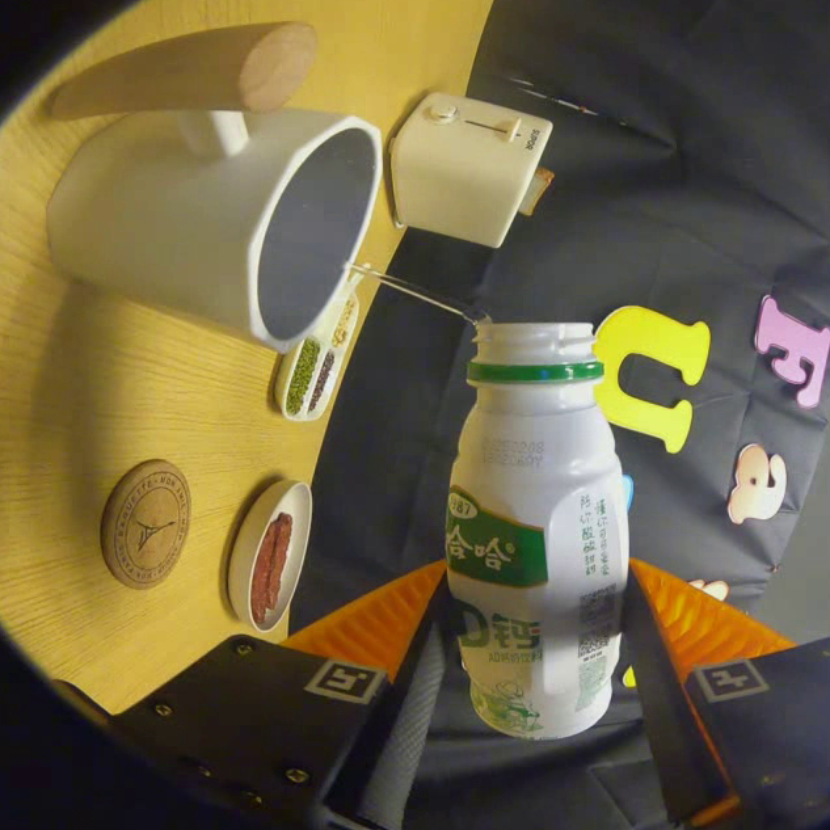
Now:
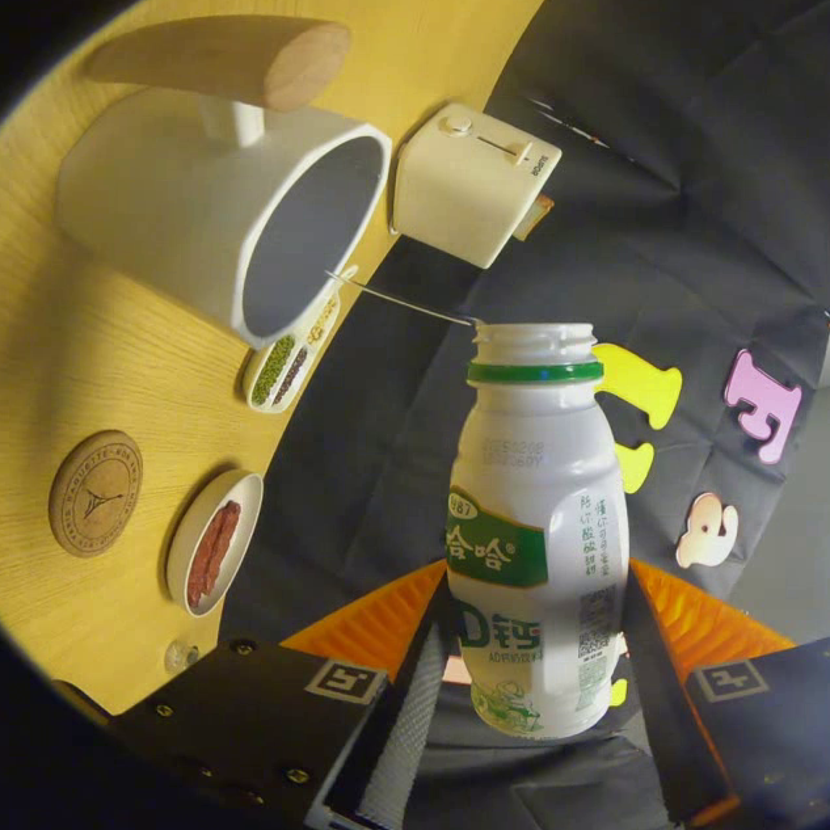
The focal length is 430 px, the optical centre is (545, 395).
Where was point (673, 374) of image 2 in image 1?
[700, 328]
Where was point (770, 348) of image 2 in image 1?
[793, 291]
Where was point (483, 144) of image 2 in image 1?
[472, 127]
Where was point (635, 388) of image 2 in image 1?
[664, 346]
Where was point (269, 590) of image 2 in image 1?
[329, 597]
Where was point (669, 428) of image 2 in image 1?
[703, 382]
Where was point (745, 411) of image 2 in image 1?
[777, 356]
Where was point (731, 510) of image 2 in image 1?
[776, 460]
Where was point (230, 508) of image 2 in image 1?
[281, 520]
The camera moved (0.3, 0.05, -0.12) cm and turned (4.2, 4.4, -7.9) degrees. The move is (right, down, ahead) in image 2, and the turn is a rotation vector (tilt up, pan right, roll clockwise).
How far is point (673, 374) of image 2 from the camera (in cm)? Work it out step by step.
In image 1: (700, 328)
Lens distortion: too large to triangulate
Estimated depth ~ 114.5 cm
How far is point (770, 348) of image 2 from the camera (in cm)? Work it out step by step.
In image 1: (793, 291)
Lens distortion: too large to triangulate
Estimated depth ~ 136.7 cm
